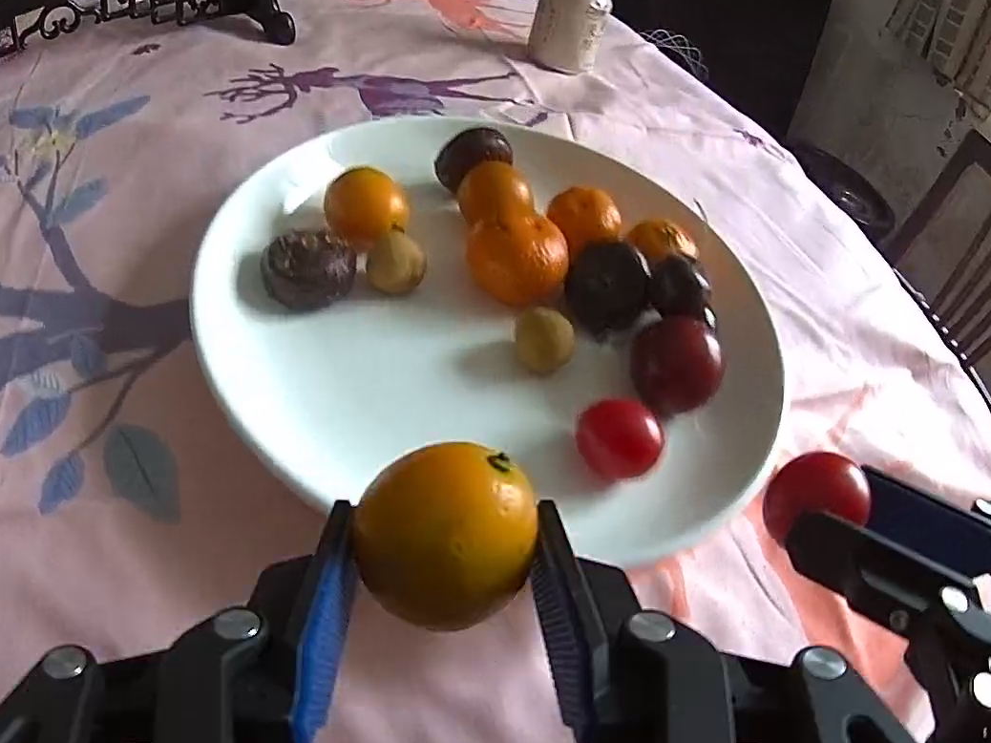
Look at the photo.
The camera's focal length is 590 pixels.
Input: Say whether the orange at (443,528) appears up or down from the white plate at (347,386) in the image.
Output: down
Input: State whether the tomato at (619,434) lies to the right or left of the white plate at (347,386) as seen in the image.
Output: right
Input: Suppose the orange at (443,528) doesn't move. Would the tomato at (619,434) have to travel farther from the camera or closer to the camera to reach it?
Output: closer
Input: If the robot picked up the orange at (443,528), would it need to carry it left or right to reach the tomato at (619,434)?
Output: right
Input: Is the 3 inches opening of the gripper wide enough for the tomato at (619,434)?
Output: Yes.
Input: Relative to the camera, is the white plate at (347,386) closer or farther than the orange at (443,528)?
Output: farther
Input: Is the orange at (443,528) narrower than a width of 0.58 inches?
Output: No.
